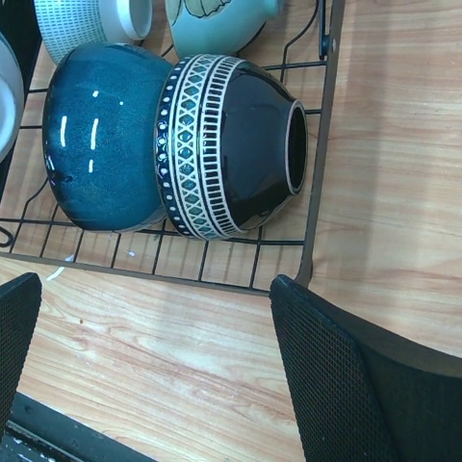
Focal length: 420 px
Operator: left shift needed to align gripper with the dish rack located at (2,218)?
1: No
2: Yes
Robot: 2
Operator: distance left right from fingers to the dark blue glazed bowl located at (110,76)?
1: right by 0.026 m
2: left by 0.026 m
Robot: 2
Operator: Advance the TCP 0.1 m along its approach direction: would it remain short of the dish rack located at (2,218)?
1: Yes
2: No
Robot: 1
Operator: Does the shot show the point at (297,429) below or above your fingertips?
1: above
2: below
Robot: 2
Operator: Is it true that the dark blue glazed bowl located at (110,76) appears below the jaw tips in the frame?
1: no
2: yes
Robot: 1
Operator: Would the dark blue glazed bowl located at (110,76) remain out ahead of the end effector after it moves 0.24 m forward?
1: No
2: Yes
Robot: 1
